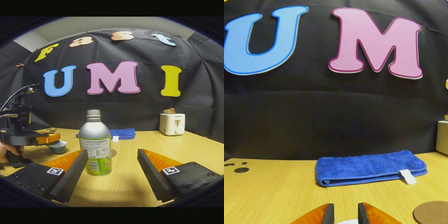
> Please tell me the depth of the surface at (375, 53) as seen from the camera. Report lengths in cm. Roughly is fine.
48 cm.
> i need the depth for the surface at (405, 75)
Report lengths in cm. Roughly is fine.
51 cm.
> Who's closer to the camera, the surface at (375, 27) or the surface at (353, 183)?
The surface at (353, 183).
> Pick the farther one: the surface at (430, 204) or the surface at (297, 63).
The surface at (297, 63).
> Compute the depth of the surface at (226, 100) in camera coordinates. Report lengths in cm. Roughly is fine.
46 cm.
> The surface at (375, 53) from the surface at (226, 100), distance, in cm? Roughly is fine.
56 cm.
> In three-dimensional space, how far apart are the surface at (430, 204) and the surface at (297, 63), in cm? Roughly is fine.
55 cm.
